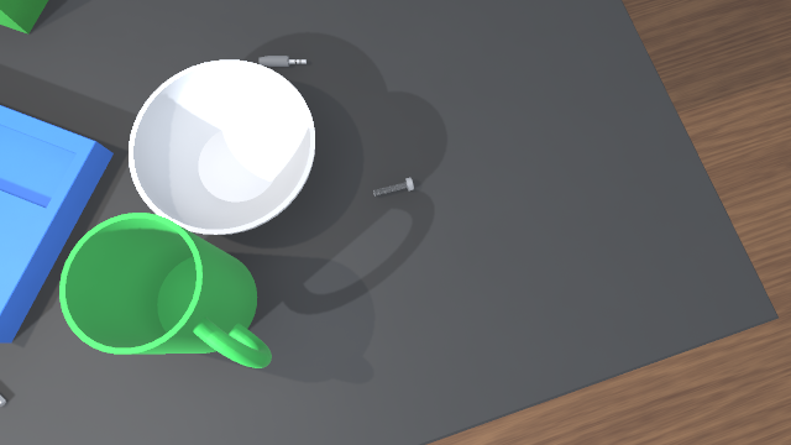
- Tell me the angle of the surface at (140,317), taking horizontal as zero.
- 90°
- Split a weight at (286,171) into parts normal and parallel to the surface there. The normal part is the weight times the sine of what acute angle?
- 49°
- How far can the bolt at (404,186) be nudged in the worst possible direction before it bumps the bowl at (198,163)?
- 0.05 metres
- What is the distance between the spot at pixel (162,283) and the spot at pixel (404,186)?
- 0.19 metres
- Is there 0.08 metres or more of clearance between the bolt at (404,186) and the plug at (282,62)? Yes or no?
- yes
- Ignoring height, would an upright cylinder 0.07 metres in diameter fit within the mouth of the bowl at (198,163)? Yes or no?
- yes
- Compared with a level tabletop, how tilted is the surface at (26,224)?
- 0°
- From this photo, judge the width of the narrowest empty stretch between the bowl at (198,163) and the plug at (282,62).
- 0.03 metres
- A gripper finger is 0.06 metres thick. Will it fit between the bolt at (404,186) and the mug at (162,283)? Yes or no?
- yes
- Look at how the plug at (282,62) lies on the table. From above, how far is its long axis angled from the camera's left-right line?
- 1°
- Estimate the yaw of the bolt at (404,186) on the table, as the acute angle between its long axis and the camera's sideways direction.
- 15°
